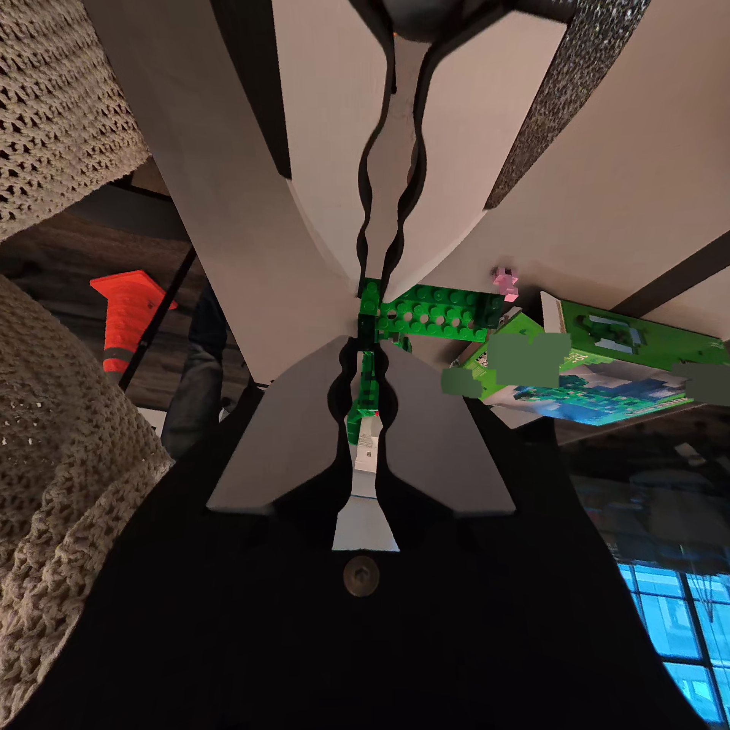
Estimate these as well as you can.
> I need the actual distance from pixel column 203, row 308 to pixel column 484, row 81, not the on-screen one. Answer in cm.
Roughly 153.5 cm.
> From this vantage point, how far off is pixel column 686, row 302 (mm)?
Roughly 386 mm.
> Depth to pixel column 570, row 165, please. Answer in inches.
Roughly 10.4 in.
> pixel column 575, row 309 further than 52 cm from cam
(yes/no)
No.
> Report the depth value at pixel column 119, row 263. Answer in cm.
Roughly 159.7 cm.
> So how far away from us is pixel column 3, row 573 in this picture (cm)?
Roughly 15.9 cm.
